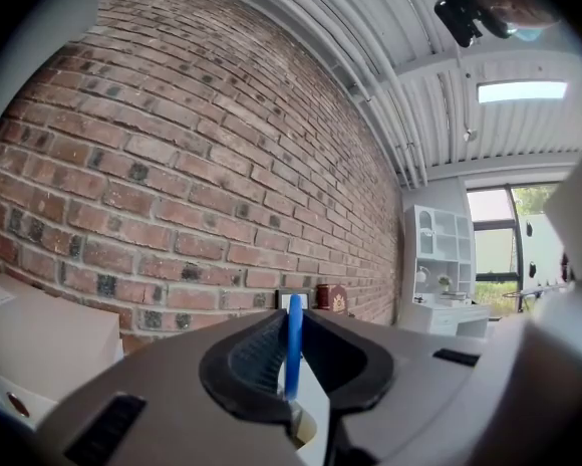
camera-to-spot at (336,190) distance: 0.733 m
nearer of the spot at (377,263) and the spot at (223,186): the spot at (223,186)
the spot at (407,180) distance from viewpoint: 2.134 m
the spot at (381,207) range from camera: 1.305 m
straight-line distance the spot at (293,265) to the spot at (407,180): 2.761 m
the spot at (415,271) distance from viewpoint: 1.468 m
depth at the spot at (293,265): 0.507 m
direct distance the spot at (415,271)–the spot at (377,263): 0.862 m
